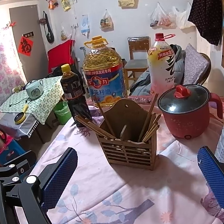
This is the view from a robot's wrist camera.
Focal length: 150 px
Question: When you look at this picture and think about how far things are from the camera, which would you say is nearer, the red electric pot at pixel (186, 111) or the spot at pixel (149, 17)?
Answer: red electric pot at pixel (186, 111)

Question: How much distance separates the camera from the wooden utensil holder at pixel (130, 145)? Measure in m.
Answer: 0.36

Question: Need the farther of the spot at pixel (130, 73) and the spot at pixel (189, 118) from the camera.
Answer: spot at pixel (130, 73)

